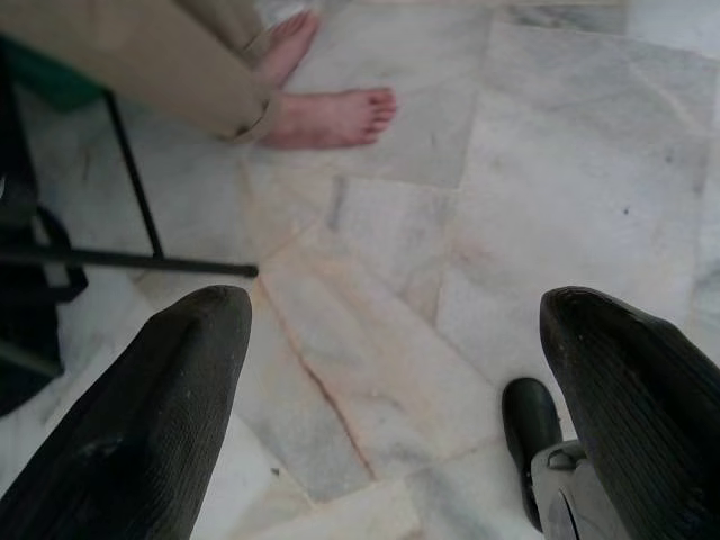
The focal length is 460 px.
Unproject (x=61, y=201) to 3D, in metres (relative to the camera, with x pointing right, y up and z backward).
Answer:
(-0.603, 0.128, -0.902)

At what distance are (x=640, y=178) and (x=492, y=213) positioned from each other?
0.214 metres

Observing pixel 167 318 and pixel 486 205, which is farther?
pixel 486 205

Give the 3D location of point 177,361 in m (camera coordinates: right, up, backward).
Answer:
(-0.027, -0.014, -0.066)

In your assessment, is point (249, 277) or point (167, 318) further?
point (249, 277)

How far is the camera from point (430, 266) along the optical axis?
2.293ft

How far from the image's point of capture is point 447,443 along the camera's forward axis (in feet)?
2.107

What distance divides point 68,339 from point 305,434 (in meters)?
0.518

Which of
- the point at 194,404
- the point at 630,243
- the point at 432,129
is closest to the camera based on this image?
the point at 194,404

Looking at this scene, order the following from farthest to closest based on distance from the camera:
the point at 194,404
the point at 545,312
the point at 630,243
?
the point at 630,243 > the point at 545,312 > the point at 194,404

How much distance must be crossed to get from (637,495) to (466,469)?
0.624 metres

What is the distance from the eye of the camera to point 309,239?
0.757 metres

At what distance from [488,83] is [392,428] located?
22.14 inches

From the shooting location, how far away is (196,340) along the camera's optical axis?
0.072 metres

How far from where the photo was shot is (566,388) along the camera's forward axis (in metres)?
0.091

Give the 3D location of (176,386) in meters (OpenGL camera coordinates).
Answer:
(-0.026, -0.017, -0.064)

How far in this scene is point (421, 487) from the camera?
639mm

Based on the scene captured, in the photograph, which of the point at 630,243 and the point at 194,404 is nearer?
the point at 194,404

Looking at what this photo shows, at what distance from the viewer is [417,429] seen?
0.655 m

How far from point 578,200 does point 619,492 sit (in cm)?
66.8

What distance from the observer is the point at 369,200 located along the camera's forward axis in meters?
0.745

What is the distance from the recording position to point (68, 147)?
915mm

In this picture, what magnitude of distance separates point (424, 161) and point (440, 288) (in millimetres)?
209
